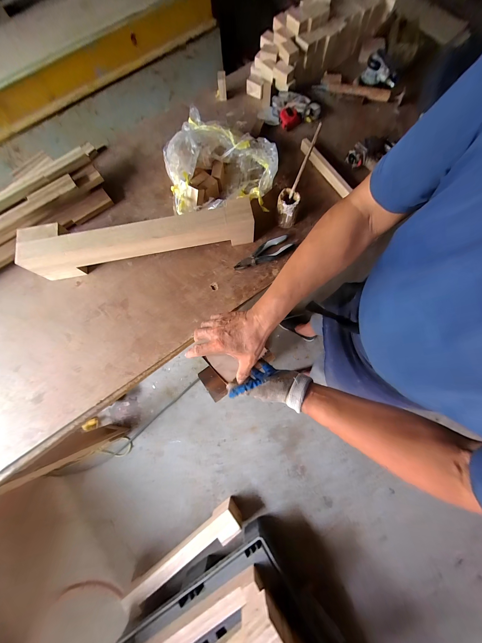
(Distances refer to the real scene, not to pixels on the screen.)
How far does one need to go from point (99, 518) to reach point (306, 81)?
2186 mm

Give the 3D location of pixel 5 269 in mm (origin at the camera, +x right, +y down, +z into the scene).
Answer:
(-771, -169, 693)

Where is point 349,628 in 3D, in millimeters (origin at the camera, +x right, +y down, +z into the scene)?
(520, 1472, 1013)

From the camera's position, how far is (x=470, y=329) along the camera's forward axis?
19.9 cm

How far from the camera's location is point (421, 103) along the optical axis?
0.719 m

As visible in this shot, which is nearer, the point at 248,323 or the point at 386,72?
the point at 248,323

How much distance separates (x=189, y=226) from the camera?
1.903 feet

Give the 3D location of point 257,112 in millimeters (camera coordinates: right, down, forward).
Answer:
(56, -722, 730)

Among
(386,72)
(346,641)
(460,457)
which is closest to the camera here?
(460,457)

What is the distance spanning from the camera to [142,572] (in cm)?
106.8

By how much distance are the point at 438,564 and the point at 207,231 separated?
72.61 inches

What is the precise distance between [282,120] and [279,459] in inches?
58.84

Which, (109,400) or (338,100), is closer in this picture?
(109,400)

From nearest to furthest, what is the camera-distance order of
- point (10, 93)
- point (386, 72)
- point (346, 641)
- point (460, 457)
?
point (460, 457) → point (386, 72) → point (346, 641) → point (10, 93)

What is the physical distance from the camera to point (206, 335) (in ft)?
1.343

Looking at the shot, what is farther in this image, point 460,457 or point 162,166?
point 162,166

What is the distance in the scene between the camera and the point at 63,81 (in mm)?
1054

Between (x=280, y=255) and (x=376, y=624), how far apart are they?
177.6 cm

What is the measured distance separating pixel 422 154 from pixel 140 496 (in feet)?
5.407

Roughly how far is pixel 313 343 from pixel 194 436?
87.6cm

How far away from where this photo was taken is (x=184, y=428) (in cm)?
121.6

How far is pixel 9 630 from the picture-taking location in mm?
1041

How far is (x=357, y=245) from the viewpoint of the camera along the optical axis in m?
0.330
